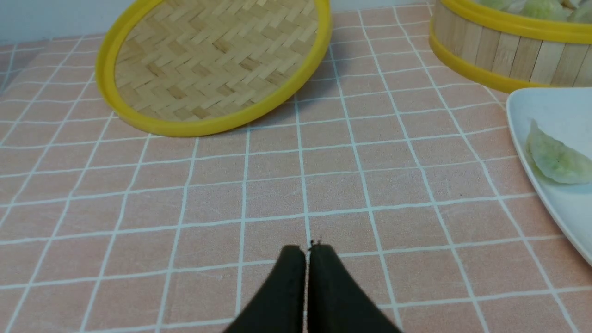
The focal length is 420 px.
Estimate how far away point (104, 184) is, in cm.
35.0
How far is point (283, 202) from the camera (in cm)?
32.2
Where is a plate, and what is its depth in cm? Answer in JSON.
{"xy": [559, 203], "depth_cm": 29.9}
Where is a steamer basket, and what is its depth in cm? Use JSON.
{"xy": [503, 51], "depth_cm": 39.1}
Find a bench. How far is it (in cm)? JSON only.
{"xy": [259, 194], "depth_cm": 33.0}
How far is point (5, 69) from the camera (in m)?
0.516
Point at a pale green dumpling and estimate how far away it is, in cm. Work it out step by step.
Pixel: (555, 157)
Edges: (542, 178), (565, 145)
Size in pixels = √((565 − 542)² + (178 − 145)²) = 40 px
Physical size ≈ 2.9 cm
Distance = focal length × physical size ÷ size in pixels = 420 × 2.9 ÷ 40 = 30.4 cm
